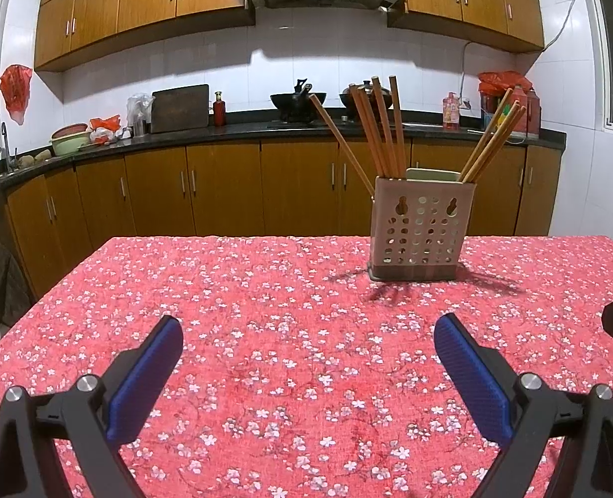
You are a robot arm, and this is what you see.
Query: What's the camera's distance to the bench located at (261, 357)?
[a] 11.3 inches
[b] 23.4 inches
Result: [a]
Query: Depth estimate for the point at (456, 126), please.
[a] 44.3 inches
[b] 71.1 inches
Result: [b]
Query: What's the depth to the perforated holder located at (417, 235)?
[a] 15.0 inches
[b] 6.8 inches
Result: [a]
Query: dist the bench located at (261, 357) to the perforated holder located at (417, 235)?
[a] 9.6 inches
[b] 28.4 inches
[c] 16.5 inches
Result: [a]
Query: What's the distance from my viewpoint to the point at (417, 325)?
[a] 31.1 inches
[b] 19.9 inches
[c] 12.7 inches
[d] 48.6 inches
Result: [c]
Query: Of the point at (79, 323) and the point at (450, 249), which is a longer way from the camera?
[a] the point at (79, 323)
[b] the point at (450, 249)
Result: [b]
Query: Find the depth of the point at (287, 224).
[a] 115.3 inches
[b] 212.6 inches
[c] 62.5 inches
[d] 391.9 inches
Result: [c]
